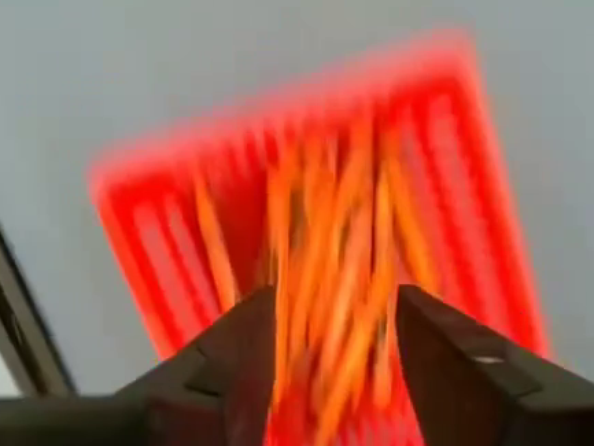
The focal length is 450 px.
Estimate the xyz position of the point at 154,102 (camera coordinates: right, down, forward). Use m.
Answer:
(-0.055, -0.047, 0.174)

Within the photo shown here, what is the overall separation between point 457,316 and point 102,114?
0.15m

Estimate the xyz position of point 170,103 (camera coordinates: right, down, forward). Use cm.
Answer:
(-4.9, -4.6, 17.4)

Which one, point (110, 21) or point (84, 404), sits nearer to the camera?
point (84, 404)

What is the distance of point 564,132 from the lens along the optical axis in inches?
7.41

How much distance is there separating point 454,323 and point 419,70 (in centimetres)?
12.7

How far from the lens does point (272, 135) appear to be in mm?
177

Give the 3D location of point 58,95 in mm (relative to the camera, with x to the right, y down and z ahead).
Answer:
(-91, -49, 170)

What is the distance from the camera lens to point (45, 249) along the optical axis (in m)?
0.18

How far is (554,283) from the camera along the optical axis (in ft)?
0.65

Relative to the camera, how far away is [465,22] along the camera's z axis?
0.18m

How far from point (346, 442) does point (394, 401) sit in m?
0.03

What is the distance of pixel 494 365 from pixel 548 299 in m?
0.16

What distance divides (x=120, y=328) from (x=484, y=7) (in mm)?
198

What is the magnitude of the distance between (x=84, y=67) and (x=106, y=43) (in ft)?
0.04

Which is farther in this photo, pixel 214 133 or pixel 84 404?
pixel 214 133

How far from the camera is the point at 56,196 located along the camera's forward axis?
17.6 cm

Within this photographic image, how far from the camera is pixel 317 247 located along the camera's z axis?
176 millimetres

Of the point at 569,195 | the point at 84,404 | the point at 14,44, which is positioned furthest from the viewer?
the point at 569,195

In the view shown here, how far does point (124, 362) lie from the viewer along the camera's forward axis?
19.0 cm

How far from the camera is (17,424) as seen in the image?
1.35 inches

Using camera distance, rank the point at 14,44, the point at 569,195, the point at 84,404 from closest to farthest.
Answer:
the point at 84,404, the point at 14,44, the point at 569,195
